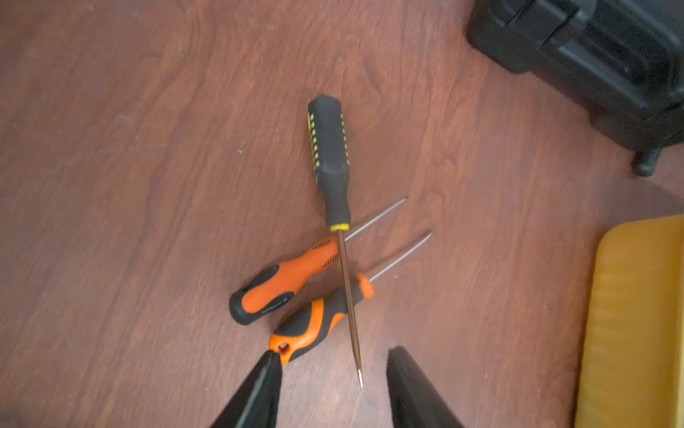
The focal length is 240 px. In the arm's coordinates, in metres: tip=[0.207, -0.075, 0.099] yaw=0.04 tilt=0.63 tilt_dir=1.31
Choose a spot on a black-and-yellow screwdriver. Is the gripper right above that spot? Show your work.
Black-and-yellow screwdriver: pixel (326, 119)
Going straight down, the gripper lands at: (316, 314)
Offset right in the image ~ 0.006 m
Offset up in the image ~ 0.125 m
Image right, in the arm's axes = (cos(yaw), sin(yaw)) = (cos(0.04), sin(0.04)) = (0.999, 0.040)
Image up, in the arm's axes = (-sin(yaw), cos(yaw)) = (-0.040, 0.999)
Move = offset right * image right + offset up * image up = 0.006 * (0.999, 0.040) + 0.125 * (-0.040, 0.999) = (0.001, 0.125) m
New position = tip + move = (0.207, -0.075) + (0.001, 0.125) = (0.208, 0.050) m
Distance to move = sqrt(0.001**2 + 0.125**2) = 0.125 m
Lined up (within 0.02 m)? 0.125 >= 0.02, so no
